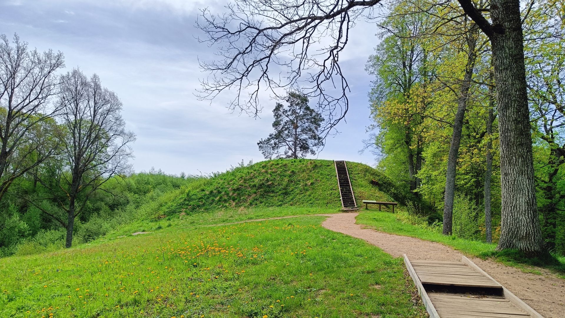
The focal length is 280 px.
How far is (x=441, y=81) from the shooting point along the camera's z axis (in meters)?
9.66

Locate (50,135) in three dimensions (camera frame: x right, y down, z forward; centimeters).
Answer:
(-1526, -154, 1848)

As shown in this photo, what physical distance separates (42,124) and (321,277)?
24670mm

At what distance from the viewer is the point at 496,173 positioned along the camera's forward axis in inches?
627

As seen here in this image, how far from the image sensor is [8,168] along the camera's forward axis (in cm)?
2097

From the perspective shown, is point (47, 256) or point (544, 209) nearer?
point (47, 256)

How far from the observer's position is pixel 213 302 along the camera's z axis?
4.82m

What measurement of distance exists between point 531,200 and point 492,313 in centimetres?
402

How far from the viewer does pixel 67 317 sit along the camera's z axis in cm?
455

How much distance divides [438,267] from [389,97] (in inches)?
873

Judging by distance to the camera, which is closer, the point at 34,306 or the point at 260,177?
the point at 34,306

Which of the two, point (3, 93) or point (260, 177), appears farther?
point (260, 177)

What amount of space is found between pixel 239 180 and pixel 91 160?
12164 millimetres

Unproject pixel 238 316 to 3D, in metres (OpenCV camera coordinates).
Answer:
(-0.68, 2.42, 4.32)

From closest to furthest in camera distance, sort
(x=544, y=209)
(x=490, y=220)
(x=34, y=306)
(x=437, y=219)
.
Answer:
(x=34, y=306) < (x=490, y=220) < (x=544, y=209) < (x=437, y=219)

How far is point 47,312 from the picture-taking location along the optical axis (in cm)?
483

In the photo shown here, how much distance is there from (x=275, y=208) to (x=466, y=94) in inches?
591

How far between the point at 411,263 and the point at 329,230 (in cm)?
508

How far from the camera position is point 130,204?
98.9 ft

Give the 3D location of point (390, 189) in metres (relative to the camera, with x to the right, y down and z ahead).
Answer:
(9.99, 2.80, 26.11)

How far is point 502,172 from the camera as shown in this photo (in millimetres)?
7000

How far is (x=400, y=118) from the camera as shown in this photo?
13656 mm

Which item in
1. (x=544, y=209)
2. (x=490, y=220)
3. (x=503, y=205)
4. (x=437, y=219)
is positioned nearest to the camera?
(x=503, y=205)
